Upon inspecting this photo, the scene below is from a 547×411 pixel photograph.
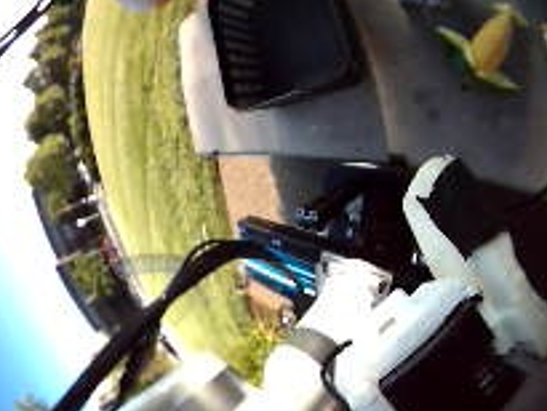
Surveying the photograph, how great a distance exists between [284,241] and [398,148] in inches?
12.56

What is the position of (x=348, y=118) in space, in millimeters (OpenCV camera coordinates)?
(169, -200, 432)

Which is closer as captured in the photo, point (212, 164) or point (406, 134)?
point (406, 134)

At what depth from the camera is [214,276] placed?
99.23 inches

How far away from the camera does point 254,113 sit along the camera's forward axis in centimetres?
59.0

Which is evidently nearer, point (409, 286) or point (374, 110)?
point (409, 286)

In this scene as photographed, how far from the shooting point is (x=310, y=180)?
1.154 m

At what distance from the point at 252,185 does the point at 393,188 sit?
3.549 ft

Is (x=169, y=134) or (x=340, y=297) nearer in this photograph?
(x=340, y=297)

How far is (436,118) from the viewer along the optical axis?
1.029ft

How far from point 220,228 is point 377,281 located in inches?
72.14

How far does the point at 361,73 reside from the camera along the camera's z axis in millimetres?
370

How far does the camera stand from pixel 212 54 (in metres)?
0.595

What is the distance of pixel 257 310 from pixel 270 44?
2376 mm

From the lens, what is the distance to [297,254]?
410 millimetres

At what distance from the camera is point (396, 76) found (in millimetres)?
330

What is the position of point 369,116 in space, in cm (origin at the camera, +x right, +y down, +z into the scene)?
(20.7, -19.8, 40.1)
